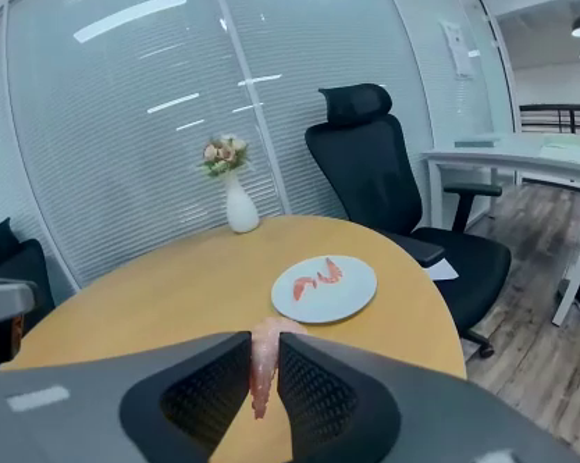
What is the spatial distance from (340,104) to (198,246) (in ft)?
2.456

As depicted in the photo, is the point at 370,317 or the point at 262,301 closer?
the point at 370,317

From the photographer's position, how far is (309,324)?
25.3 centimetres

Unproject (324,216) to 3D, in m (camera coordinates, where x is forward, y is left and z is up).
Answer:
(1.055, -0.175, 0.077)

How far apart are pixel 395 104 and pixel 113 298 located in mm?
1523

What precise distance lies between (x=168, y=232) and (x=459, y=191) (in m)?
1.257

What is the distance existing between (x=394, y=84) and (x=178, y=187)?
126.2 centimetres

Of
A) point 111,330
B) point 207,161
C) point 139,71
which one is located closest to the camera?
point 111,330

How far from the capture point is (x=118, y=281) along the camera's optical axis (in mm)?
537

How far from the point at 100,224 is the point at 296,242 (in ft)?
2.831

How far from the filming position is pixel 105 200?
0.691 m

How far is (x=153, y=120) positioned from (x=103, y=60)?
1.252 ft

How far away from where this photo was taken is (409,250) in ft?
1.515

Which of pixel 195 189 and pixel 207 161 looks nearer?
pixel 207 161

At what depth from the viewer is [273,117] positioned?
0.846m

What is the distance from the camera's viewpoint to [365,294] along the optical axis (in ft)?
0.874

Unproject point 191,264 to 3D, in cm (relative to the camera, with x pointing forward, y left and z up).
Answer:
(52.7, 26.6, -9.2)

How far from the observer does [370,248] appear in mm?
382

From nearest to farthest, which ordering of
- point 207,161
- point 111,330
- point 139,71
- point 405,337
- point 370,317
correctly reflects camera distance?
point 405,337, point 370,317, point 111,330, point 207,161, point 139,71

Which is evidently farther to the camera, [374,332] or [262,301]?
[262,301]

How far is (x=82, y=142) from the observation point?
23.34 inches

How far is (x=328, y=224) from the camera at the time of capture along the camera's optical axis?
0.552m

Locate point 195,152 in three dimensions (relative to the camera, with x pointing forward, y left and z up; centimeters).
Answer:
(78.1, 38.4, 33.0)
